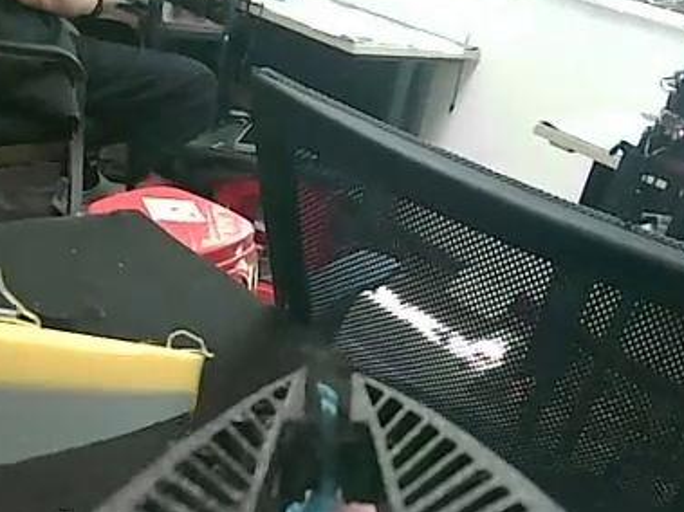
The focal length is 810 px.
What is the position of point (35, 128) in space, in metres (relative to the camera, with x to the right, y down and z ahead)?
(-0.616, -0.257, 1.703)

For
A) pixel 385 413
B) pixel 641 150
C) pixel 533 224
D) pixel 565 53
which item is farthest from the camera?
pixel 565 53

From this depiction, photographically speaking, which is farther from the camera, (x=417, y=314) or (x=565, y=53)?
(x=565, y=53)

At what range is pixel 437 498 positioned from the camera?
0.100m

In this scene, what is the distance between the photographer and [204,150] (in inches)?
69.95

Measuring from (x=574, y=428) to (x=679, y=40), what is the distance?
2011mm

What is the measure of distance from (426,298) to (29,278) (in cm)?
28.2

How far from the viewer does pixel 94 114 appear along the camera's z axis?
1783 millimetres

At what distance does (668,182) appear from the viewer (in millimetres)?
1181

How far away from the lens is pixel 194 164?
69.62 inches

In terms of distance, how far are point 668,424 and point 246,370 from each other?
27.1cm

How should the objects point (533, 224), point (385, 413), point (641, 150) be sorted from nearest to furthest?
point (385, 413) < point (533, 224) < point (641, 150)

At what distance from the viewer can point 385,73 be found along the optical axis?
245.8cm

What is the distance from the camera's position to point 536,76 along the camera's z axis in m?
2.558

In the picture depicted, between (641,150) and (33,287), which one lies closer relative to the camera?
(33,287)

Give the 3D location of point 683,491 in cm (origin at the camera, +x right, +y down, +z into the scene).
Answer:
(20.9, 14.5, 48.6)

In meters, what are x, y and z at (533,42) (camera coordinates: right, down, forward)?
(0.605, -0.678, 2.542)

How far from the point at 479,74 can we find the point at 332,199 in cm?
227.4

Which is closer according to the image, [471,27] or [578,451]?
[578,451]

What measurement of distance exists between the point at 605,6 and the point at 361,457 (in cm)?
249.0

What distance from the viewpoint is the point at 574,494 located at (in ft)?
1.731

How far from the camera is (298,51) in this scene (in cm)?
234.0

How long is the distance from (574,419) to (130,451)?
0.880 feet
